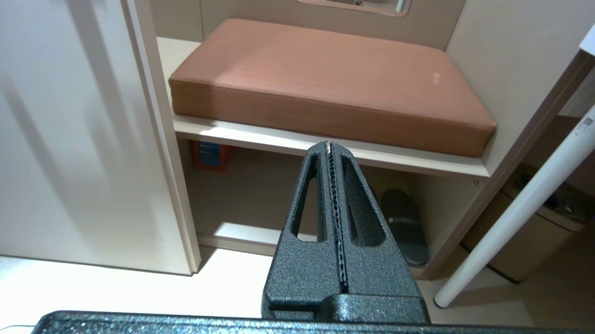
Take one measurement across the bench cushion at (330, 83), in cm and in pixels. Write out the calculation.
Real size ≈ 66.5 cm
Edges: (182, 62), (484, 106)
Apparent size = √((484 - 182)² + (106 - 62)²) = 305 px
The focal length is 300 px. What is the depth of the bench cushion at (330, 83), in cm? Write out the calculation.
Depth = focal length × real size / apparent size = 300 × 66.5 / 305 = 65.4 cm
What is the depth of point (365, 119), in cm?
62.4
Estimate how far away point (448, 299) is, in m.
0.80
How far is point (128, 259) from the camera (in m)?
0.79
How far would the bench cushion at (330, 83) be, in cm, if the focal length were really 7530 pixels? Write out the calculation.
Depth = focal length × real size / apparent size = 7530 × 66.5 / 305 = 1641.8 cm
